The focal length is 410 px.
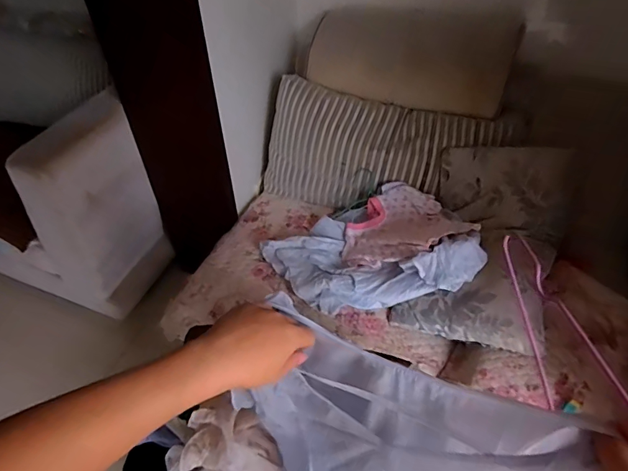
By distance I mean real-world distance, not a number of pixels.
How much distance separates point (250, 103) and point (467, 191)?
0.72m

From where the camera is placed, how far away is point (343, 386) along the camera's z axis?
44.2 centimetres

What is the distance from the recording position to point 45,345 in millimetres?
2109

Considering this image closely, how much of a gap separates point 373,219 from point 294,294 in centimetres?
32.8

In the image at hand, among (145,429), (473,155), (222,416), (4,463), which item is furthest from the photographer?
(473,155)

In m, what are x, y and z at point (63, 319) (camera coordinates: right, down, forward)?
(-1.203, 0.401, 1.900)

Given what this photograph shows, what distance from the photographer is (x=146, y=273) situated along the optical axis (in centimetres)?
152.0

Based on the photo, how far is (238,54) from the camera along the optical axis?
3.929ft

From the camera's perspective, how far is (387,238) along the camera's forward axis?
1166mm

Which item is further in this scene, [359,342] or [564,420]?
[359,342]

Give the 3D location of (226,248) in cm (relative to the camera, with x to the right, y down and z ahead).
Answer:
(-27.2, 4.1, 126.0)

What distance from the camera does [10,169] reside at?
3.296ft

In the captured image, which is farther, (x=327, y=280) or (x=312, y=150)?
(x=312, y=150)

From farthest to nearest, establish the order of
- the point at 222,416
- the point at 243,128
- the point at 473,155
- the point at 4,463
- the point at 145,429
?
the point at 243,128
the point at 473,155
the point at 222,416
the point at 145,429
the point at 4,463

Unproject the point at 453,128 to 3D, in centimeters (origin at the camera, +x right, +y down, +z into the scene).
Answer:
(40.7, -31.5, 124.1)

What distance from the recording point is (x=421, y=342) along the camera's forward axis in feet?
3.43

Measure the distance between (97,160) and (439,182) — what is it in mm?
964

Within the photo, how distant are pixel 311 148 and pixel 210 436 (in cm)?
92.6

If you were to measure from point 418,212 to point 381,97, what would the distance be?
1.288 feet

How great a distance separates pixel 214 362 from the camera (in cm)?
33.0

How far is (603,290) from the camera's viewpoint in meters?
1.06

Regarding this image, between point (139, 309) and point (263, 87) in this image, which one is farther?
point (139, 309)

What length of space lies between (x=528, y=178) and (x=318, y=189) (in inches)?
23.95
